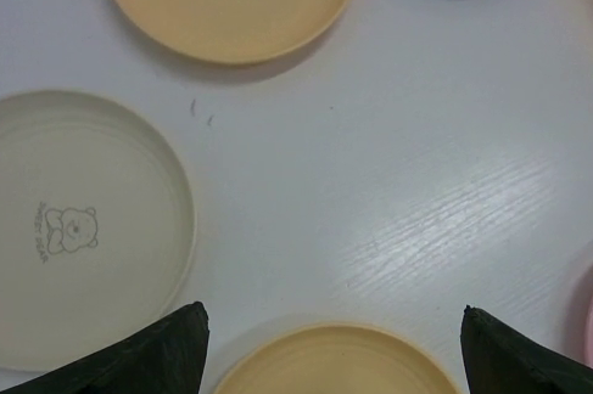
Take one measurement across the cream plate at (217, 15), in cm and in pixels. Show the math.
Physical size ≈ 15.7 cm
Edges: (127, 15), (337, 15)
Apparent size = 337 - 127 = 210 px
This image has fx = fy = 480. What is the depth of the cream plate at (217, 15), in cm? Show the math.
Depth = focal length · physical size / apparent size = 480 · 15.7 / 210 = 35.9 cm
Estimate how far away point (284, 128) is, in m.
0.373
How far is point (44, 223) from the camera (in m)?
0.343
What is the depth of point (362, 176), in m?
0.374
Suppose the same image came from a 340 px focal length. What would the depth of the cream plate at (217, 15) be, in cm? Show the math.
Depth = focal length · physical size / apparent size = 340 · 15.7 / 210 = 25.4 cm
